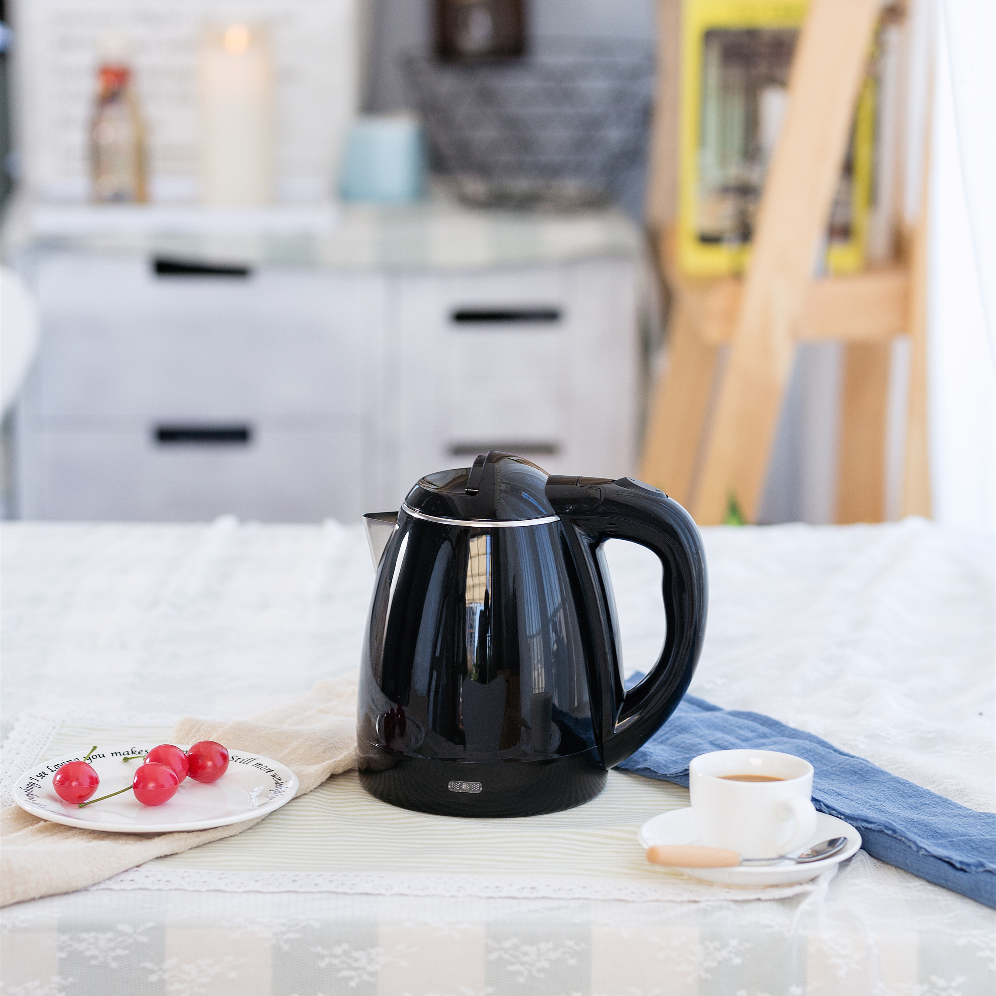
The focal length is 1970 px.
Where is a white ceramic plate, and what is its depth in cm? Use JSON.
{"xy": [181, 810], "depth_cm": 115.3}
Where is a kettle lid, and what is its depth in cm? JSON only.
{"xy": [484, 492], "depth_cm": 117.7}
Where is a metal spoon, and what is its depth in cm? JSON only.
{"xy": [732, 856], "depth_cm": 108.7}
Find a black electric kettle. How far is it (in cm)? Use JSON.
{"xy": [515, 638], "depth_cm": 115.9}
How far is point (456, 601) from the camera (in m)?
1.162
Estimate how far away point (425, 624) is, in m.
1.169
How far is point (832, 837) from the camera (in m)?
1.130
